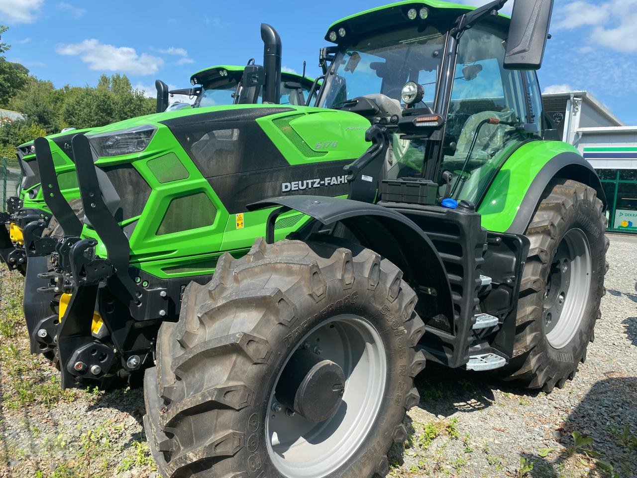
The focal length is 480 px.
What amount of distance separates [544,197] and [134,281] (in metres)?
2.96

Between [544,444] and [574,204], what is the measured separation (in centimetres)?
174

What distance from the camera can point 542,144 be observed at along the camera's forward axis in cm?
388

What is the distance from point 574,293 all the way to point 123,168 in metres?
3.71

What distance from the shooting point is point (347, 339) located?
2.48 meters

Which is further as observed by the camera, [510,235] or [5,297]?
[5,297]

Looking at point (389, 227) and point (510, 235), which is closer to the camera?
point (389, 227)

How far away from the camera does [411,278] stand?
2.84 meters

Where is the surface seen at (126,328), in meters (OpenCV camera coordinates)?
(-0.98, 0.46, 2.42)

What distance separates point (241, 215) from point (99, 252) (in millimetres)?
750

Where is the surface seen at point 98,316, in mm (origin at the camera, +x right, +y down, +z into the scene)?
(-1144, 403, 2475)

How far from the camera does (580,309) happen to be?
13.4 feet

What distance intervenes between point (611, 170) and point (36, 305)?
18.8m

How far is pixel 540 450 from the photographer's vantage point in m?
2.87

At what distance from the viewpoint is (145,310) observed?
7.80 ft

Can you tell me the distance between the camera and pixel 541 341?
3420mm

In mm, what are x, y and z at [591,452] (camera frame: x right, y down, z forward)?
(1642, 1280, 2854)

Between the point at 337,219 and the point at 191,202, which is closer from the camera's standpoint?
the point at 337,219

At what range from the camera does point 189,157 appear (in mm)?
2475

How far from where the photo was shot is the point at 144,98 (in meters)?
51.6

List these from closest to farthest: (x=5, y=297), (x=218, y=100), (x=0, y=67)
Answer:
(x=5, y=297) < (x=218, y=100) < (x=0, y=67)

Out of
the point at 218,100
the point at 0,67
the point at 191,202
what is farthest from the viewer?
the point at 0,67

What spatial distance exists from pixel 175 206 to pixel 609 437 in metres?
3.04
